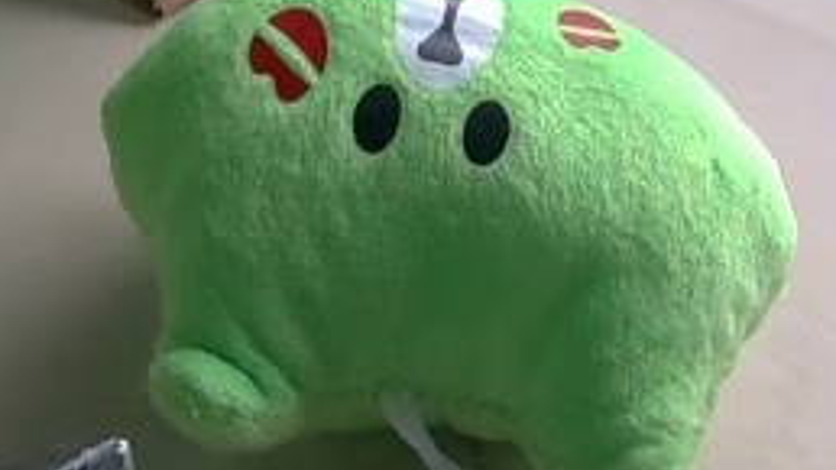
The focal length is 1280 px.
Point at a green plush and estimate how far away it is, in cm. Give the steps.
Location: (445, 212)
Endpoints: (102, 125), (747, 342)
Span in pixels = √((747 − 102)² + (342 − 125)²) = 681 px
True span ≈ 9.8 cm
Depth = focal length × true span ÷ span in pixels = 1280 × 9.8 ÷ 681 = 18.4 cm
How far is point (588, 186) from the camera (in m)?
0.169
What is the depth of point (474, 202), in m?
0.169
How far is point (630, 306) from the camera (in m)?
0.168
